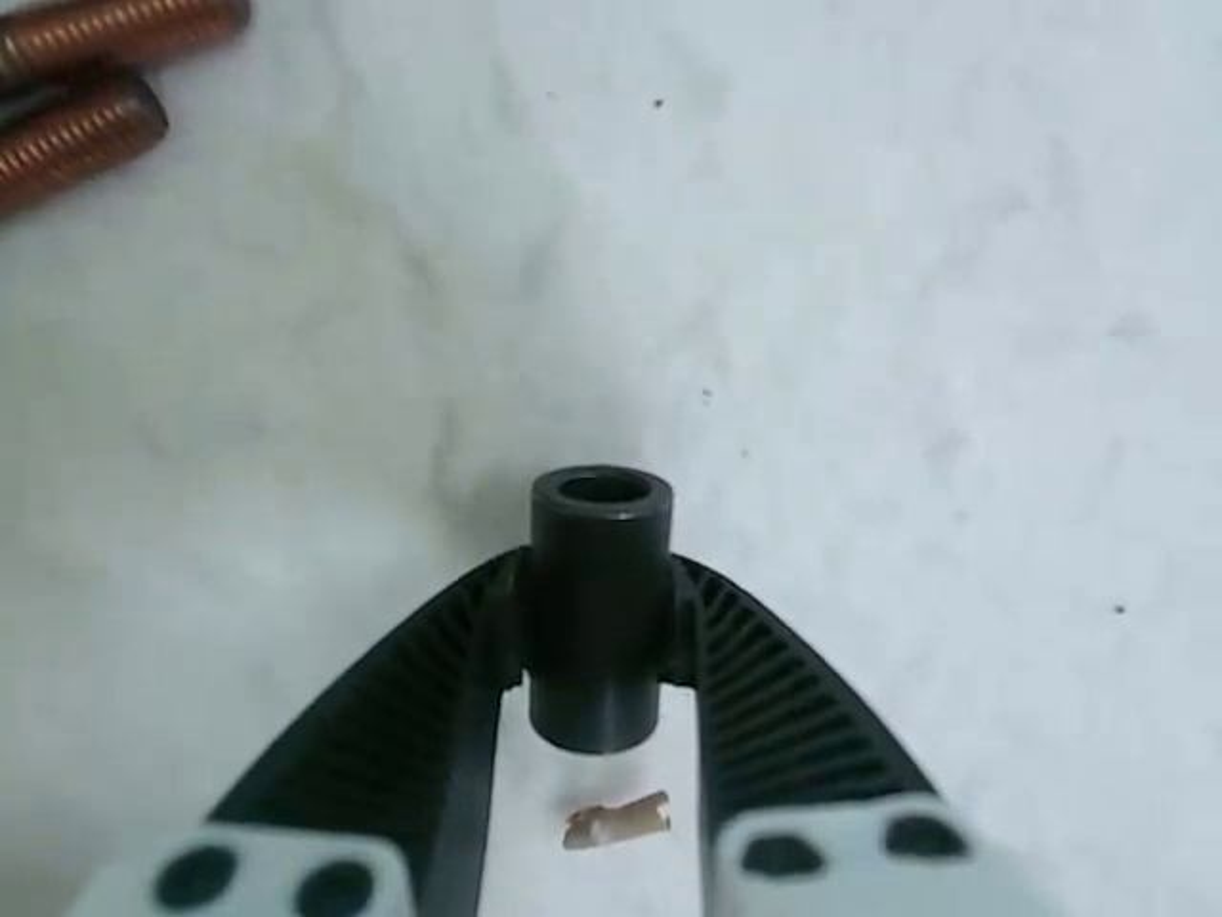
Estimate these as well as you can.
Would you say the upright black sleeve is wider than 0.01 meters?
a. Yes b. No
a

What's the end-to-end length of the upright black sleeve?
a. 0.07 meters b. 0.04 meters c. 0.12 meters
b

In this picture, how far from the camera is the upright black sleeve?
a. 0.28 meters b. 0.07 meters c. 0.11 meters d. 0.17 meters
c

